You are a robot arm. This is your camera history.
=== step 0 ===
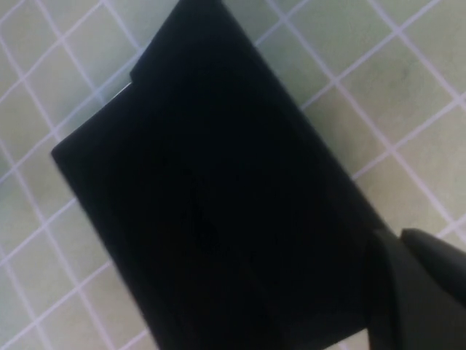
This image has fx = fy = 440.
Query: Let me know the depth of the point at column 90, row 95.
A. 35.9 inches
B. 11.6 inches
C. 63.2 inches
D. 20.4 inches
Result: B
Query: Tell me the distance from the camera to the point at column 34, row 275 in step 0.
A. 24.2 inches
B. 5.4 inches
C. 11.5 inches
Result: C
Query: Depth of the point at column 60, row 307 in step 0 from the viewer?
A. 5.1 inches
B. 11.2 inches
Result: B
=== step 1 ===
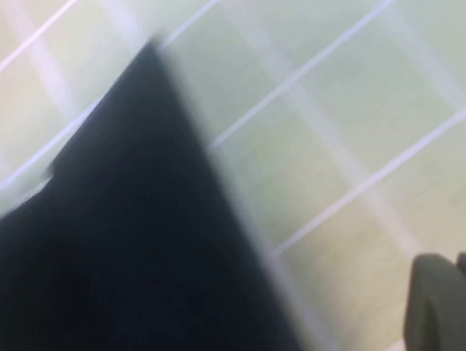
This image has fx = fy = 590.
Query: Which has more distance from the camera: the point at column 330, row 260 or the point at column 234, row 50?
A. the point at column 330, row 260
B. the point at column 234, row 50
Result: B
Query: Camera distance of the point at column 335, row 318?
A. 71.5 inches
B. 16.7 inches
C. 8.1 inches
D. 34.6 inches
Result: C
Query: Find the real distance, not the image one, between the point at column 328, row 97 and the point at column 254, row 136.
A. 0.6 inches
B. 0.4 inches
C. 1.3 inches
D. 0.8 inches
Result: C
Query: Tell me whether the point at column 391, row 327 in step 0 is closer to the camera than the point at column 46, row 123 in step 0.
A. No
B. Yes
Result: B
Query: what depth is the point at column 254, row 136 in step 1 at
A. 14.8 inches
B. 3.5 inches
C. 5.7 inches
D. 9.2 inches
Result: D
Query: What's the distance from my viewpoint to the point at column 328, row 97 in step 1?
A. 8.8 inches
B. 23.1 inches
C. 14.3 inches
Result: A
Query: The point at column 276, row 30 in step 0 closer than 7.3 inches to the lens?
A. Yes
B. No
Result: B
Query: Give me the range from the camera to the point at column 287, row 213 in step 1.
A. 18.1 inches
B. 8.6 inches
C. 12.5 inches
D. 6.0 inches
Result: B
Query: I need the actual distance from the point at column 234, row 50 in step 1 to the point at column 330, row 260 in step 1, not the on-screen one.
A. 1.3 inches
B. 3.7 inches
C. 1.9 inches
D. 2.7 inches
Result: B
